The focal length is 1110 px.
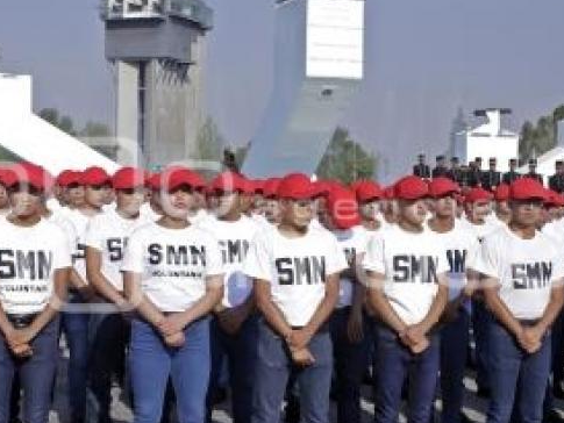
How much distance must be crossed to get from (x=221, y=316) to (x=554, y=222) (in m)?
4.66

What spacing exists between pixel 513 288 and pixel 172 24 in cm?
6277

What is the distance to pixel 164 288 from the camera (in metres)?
5.99

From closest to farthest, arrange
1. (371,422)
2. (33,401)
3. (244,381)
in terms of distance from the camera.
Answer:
(33,401) < (244,381) < (371,422)

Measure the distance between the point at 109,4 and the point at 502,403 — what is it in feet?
211

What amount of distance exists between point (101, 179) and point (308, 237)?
2.62 m

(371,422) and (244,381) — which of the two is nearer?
(244,381)

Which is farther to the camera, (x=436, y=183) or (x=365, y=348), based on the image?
(x=365, y=348)

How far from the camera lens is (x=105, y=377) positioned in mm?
7436

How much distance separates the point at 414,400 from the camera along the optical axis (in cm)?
643

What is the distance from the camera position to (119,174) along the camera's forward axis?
740 cm

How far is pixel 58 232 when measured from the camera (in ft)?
19.6

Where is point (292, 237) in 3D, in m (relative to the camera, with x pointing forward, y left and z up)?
(6.23, -0.06, -0.15)

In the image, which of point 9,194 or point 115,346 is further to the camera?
point 115,346

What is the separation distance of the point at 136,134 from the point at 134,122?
213 cm

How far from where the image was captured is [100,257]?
689 cm

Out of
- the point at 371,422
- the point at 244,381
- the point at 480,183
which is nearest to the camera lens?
the point at 244,381

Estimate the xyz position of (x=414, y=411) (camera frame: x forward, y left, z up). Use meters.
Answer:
(6.41, -0.76, -1.16)

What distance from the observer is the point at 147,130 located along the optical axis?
67.3 meters

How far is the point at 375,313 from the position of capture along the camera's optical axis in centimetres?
634

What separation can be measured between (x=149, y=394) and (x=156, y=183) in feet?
3.98

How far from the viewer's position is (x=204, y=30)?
72.4 metres

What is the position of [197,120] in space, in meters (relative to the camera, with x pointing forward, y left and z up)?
(74.45, 5.66, 6.09)
